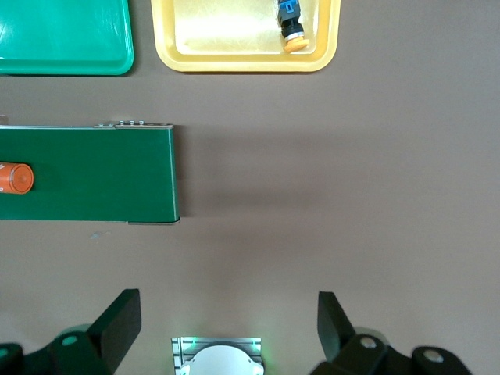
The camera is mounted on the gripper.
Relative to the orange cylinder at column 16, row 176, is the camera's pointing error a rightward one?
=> Yes
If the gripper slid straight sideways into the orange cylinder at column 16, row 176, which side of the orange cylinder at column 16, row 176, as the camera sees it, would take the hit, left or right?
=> Right
